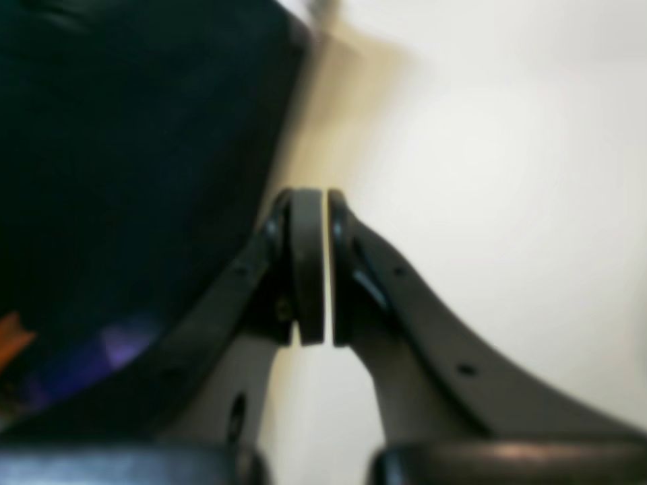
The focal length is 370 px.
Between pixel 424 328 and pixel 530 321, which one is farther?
pixel 530 321

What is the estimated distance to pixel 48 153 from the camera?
0.179 metres

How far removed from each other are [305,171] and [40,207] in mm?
128

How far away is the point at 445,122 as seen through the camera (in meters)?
0.187

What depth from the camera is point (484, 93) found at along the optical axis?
0.190 m

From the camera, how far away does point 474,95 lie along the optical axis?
18.9 cm

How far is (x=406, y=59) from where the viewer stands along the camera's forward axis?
194 mm

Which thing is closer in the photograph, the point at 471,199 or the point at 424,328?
the point at 424,328

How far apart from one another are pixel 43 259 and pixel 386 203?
0.537ft

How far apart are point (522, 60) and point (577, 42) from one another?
0.033 m

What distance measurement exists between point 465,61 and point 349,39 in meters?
0.062

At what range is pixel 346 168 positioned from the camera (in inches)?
7.20

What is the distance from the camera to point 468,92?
190mm

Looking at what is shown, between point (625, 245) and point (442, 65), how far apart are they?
0.416ft

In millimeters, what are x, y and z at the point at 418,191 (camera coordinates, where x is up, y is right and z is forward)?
(25, 46, 180)

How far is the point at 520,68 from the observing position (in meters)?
0.192

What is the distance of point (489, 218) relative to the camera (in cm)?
17.7

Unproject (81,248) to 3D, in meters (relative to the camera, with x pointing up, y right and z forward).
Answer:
(-0.003, -0.113, 0.173)

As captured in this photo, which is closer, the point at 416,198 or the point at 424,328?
the point at 424,328

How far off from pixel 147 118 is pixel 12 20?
0.096 m

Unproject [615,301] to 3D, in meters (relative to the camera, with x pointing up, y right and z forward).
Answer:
(-0.028, 0.139, 0.174)
